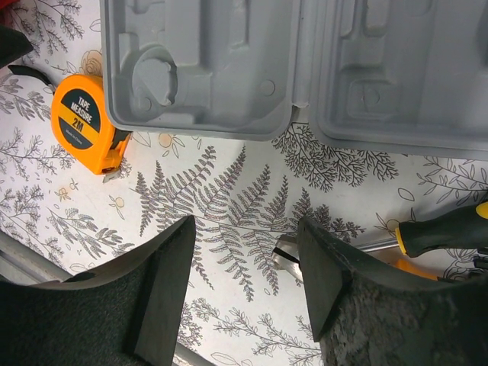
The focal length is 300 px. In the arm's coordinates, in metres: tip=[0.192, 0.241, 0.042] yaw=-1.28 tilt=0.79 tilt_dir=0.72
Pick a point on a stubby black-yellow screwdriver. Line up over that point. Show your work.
Stubby black-yellow screwdriver: pixel (461, 229)
Going straight down, the gripper lands at: (269, 207)
Gap right in the picture ≈ 0.096 m
Gap up in the picture ≈ 0.003 m
Picture right, in the arm's axes = (cos(yaw), sin(yaw)) = (cos(-1.28), sin(-1.28)) = (0.287, -0.958)
Picture up, in the arm's axes = (-sin(yaw), cos(yaw)) = (0.958, 0.287)
Move = gap right * picture right + gap up * picture up = 0.096 * (0.287, -0.958) + 0.003 * (0.958, 0.287) = (0.030, -0.091) m
New position = tip + move = (0.192, 0.241) + (0.030, -0.091) = (0.222, 0.150) m
Length of the move = sqrt(0.030^2 + (-0.091)^2) = 0.096 m
Lined up to begin with (within 0.02 m)? 0.096 >= 0.02, so no
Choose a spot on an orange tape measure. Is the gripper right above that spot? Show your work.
Orange tape measure: pixel (84, 130)
Going straight down, the gripper lands at: (269, 207)
Gap right in the picture ≈ -0.126 m
Gap up in the picture ≈ 0.048 m
Picture right, in the arm's axes = (cos(yaw), sin(yaw)) = (cos(-1.28), sin(-1.28)) = (0.287, -0.958)
Picture up, in the arm's axes = (-sin(yaw), cos(yaw)) = (0.958, 0.287)
Move = gap right * picture right + gap up * picture up = -0.126 * (0.287, -0.958) + 0.048 * (0.958, 0.287) = (0.010, 0.134) m
New position = tip + move = (0.192, 0.241) + (0.010, 0.134) = (0.202, 0.375) m
Length of the move = sqrt(0.010^2 + 0.134^2) = 0.134 m
Lined up (within 0.02 m)? 0.134 >= 0.02, so no
